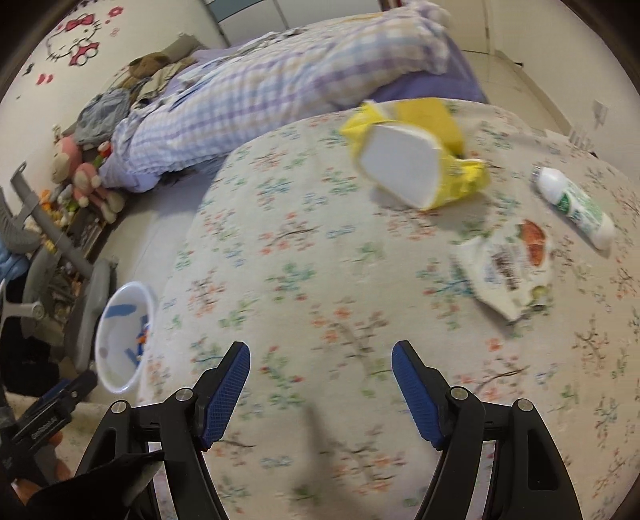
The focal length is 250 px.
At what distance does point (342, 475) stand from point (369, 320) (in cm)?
11.7

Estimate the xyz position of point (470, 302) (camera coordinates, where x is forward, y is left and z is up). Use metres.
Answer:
(0.158, -0.109, -0.015)

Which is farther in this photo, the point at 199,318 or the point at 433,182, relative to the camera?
the point at 199,318

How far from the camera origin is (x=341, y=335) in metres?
0.178

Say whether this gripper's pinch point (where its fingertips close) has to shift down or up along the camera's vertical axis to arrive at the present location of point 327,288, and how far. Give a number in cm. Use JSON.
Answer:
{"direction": "up", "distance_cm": 3.1}

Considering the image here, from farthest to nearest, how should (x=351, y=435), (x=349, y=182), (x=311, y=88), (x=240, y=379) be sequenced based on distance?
(x=311, y=88), (x=349, y=182), (x=351, y=435), (x=240, y=379)

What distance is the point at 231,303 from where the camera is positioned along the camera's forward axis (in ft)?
0.724

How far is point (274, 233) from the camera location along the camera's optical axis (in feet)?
0.793

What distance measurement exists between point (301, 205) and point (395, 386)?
0.191 meters

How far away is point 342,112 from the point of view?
278 mm

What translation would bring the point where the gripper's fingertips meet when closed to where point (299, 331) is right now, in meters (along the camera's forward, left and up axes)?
(0.060, 0.019, -0.002)

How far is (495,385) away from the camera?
0.128m

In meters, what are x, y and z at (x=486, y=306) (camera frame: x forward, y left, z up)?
(0.153, -0.121, -0.018)

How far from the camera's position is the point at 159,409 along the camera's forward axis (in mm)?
62

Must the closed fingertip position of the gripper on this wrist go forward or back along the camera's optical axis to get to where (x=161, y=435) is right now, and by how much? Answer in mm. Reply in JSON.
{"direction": "back", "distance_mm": 77}

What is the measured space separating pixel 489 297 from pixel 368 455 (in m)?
0.137

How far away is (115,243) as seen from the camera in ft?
3.577

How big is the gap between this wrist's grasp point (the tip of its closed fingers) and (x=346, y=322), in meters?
0.055

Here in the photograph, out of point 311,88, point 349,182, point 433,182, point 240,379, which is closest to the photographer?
point 240,379

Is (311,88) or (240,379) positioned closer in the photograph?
(240,379)

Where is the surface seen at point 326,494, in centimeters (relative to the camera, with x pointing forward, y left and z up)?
(12.7, -0.3, -15.1)

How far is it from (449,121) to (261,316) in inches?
10.87

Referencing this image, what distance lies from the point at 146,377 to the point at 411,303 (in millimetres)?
298

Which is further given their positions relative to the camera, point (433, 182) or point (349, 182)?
point (349, 182)

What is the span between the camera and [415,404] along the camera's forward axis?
0.269ft

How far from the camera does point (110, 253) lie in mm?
1058

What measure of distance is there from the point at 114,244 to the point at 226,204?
54.36 inches
